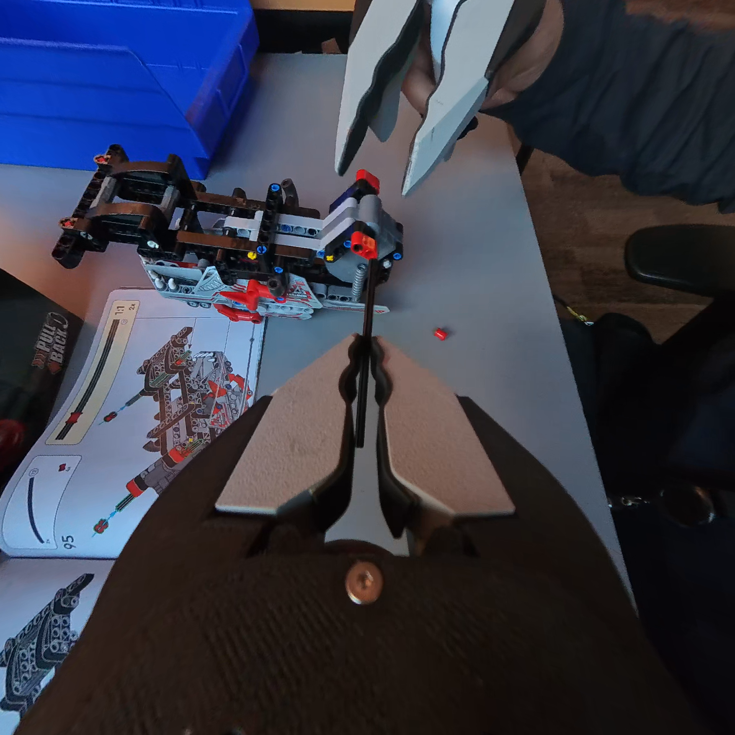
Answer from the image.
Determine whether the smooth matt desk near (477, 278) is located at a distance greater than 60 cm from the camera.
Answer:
no
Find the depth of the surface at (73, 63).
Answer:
21.4 cm
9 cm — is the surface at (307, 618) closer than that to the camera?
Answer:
yes
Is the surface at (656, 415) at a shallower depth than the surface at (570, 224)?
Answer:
yes
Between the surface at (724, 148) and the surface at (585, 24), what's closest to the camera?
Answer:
the surface at (585, 24)
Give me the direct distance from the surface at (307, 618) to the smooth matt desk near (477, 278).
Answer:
26.3 cm
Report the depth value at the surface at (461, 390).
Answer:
22.3 cm
